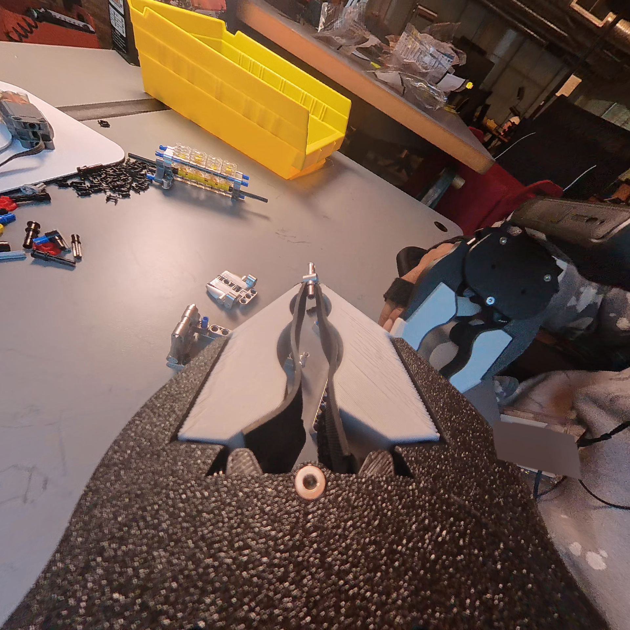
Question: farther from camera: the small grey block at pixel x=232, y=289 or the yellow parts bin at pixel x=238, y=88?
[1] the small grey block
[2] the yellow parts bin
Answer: [2]

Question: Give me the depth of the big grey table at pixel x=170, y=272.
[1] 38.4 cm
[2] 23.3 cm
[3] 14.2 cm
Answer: [2]

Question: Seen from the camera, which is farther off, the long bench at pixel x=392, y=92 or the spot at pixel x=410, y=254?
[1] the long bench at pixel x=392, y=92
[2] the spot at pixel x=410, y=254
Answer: [1]

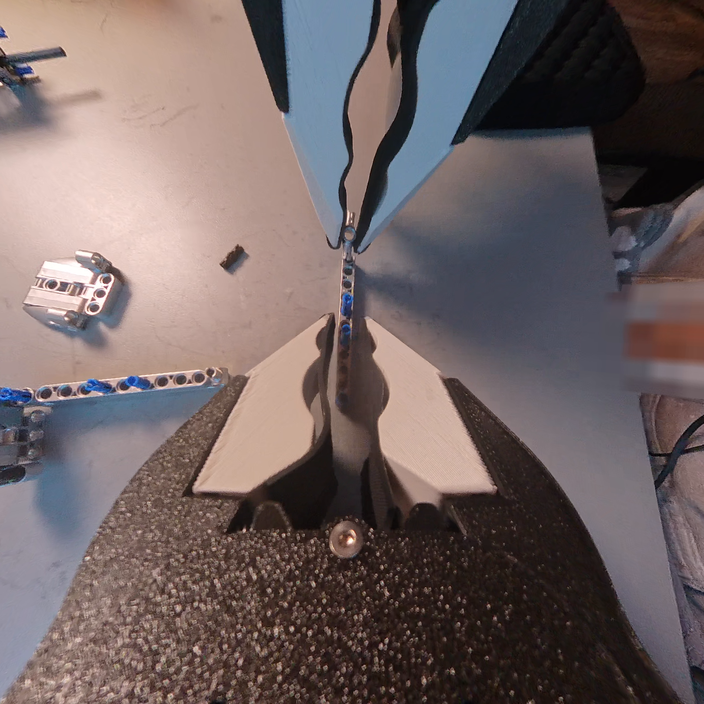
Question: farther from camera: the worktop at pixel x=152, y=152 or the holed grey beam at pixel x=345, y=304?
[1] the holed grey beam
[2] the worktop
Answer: [2]

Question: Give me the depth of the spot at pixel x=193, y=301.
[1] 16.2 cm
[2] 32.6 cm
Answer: [1]

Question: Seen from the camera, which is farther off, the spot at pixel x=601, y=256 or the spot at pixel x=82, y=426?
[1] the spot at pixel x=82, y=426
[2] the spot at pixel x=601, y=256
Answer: [2]

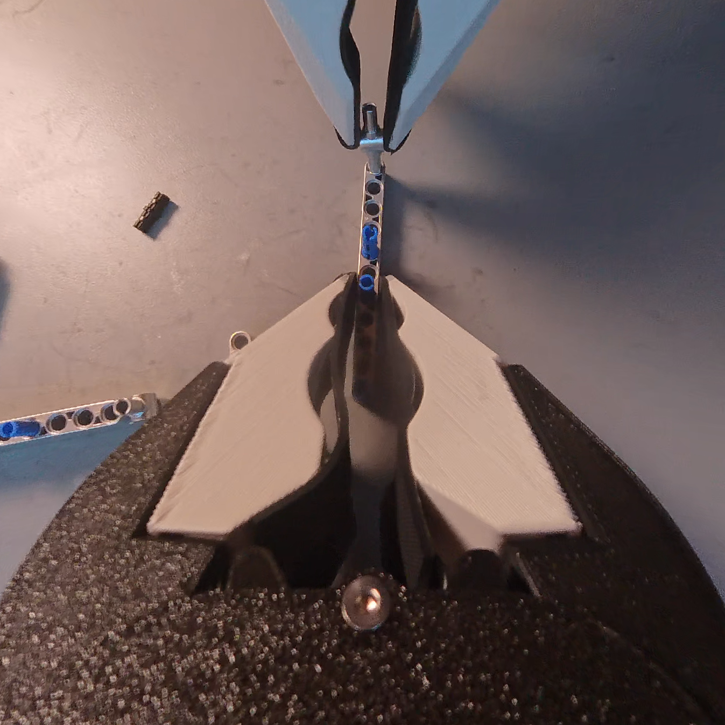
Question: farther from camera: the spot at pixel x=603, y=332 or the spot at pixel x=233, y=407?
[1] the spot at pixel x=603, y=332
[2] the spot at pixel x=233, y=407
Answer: [1]

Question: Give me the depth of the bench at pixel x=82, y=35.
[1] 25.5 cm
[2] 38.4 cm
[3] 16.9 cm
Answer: [3]

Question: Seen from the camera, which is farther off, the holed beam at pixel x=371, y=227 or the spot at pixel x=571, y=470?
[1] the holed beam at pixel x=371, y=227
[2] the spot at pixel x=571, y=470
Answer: [1]

